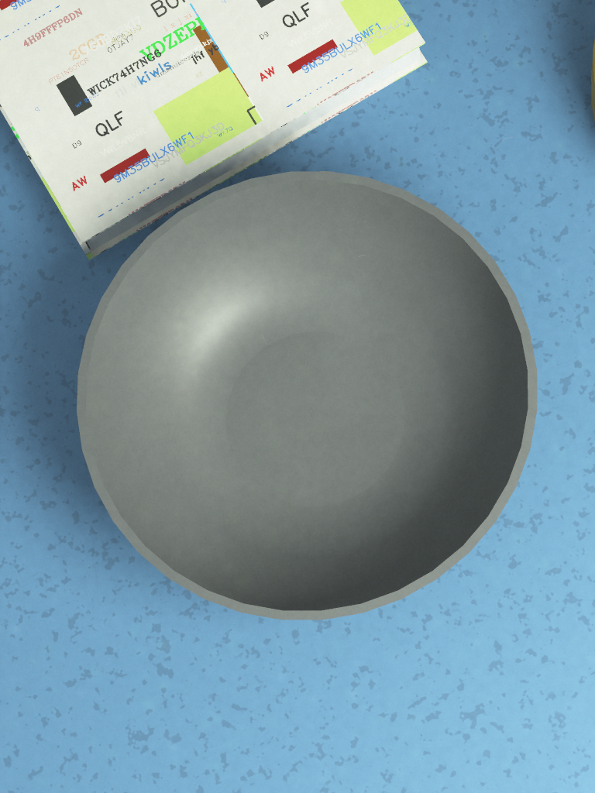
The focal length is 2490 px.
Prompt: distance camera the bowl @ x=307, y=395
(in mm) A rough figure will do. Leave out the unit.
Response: 842

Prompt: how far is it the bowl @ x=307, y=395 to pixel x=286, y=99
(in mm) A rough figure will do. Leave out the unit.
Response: 102

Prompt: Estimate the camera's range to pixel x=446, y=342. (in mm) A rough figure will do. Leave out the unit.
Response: 834

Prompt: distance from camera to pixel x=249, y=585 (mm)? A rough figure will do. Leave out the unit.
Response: 806

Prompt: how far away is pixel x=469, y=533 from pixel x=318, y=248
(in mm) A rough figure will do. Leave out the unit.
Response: 117

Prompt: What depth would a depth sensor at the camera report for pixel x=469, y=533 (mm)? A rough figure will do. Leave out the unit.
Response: 790

